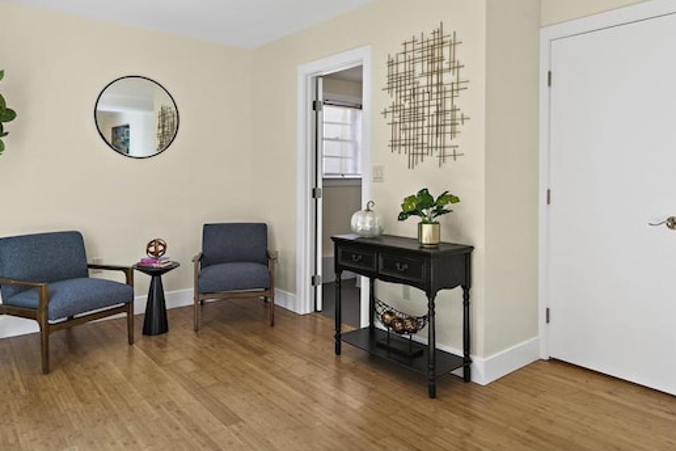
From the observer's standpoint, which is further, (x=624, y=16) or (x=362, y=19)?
(x=362, y=19)

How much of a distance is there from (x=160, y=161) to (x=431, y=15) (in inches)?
105

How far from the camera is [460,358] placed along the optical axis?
118 inches

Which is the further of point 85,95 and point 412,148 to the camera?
point 85,95

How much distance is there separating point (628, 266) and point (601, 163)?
63cm

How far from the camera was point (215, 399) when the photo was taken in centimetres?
274

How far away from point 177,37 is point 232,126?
3.06 ft

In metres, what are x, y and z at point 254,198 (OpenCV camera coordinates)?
(-0.83, -0.27, 4.97)

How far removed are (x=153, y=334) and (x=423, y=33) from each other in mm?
2916

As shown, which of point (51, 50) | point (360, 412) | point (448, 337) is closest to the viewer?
point (360, 412)

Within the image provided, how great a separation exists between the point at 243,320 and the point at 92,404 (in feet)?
5.35

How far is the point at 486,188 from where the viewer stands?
2915 mm

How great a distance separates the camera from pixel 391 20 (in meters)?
3.42

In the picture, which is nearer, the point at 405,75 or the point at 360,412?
the point at 360,412

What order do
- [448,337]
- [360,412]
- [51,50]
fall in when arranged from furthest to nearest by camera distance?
[51,50]
[448,337]
[360,412]

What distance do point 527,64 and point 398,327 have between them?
1.85m

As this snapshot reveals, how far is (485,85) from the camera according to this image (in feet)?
9.45

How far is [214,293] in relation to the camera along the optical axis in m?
3.87

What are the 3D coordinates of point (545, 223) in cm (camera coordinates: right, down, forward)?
(137, -1, 329)

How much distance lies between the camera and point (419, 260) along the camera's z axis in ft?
9.08

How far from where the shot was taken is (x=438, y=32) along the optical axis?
3119 millimetres

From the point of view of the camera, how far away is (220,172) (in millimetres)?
4816

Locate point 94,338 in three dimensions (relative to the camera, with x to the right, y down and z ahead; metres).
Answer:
(-1.81, 0.84, 3.74)
